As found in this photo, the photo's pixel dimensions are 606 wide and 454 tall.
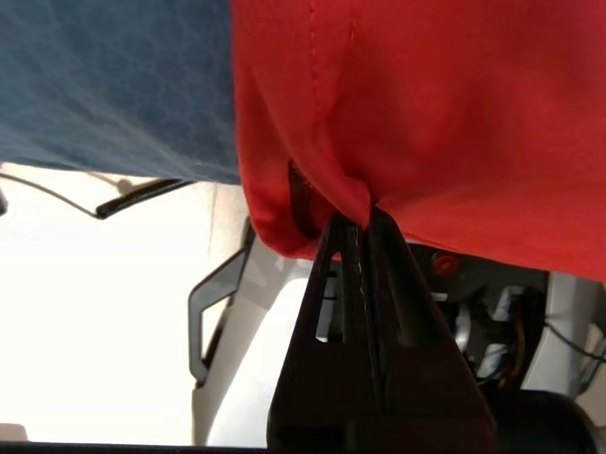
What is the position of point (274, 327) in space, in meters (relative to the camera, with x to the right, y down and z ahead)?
(-0.034, 0.123, 0.503)

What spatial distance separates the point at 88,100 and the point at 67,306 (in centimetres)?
77.6

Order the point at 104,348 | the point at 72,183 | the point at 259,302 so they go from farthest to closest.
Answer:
the point at 104,348
the point at 72,183
the point at 259,302

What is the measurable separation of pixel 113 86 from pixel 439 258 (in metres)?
0.43

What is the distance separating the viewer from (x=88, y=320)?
780 millimetres

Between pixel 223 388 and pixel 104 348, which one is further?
pixel 104 348

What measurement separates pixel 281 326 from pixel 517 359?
1.060 ft

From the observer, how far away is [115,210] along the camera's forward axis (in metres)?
0.65

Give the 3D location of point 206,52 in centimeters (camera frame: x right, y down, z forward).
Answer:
(-2.1, -3.9, 9.3)

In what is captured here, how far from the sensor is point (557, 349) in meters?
0.52

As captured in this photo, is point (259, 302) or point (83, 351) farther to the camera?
point (83, 351)

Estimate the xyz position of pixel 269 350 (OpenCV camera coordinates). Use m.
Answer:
(-0.041, 0.155, 0.517)

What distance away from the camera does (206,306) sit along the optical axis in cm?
52.2

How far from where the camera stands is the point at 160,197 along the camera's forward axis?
682 millimetres

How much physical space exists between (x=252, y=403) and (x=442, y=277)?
0.991ft

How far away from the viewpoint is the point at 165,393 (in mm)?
871

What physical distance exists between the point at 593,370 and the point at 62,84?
68.1cm

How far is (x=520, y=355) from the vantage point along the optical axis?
534 mm

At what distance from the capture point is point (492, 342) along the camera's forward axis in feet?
1.76

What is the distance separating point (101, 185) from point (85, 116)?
2.029 ft

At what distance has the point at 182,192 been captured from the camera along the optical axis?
0.68 m

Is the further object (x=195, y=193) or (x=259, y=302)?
(x=195, y=193)

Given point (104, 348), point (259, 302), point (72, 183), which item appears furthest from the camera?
point (104, 348)
